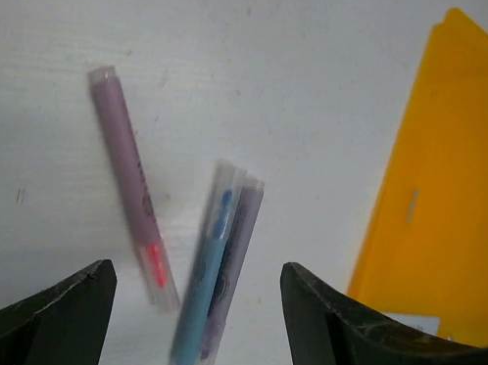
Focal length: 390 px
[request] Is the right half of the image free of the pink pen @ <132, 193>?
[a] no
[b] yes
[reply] [b] yes
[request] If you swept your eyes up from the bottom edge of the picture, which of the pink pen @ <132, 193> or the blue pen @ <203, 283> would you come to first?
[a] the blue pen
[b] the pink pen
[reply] [a] the blue pen
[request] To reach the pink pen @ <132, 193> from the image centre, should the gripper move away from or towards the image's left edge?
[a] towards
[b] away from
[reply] [a] towards
